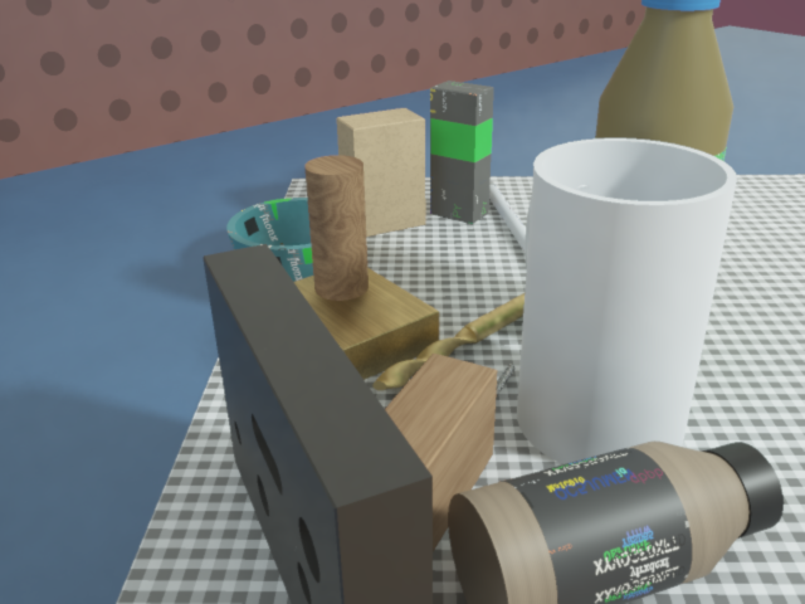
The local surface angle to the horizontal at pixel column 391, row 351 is 90°.
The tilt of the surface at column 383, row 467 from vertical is 90°.
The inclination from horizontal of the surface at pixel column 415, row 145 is 90°.
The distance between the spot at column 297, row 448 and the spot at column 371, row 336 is 0.17 m.
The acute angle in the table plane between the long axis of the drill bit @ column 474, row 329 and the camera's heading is 46°.
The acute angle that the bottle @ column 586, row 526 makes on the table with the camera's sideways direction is 20°.
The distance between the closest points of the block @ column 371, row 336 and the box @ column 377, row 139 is 0.07 m.
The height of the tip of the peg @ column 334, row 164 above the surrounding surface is 0.07 m.
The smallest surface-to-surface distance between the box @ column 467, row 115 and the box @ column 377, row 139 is 0.01 m.
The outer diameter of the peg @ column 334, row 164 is 0.03 m.
